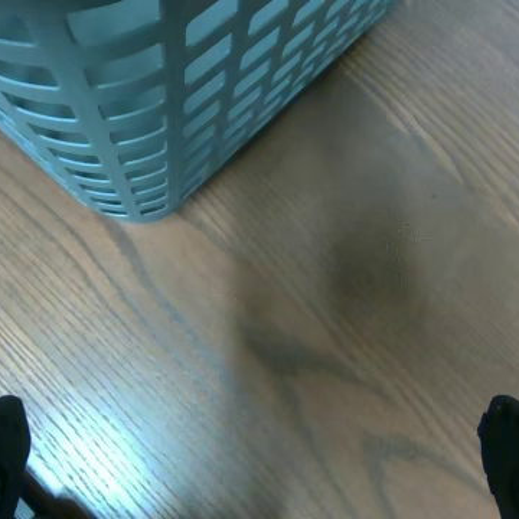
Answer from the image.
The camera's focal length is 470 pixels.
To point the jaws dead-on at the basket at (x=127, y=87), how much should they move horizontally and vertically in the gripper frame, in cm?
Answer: Shift 4.1 cm left and 5.5 cm up.
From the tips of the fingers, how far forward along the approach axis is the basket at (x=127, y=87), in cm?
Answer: 9.6 cm forward.
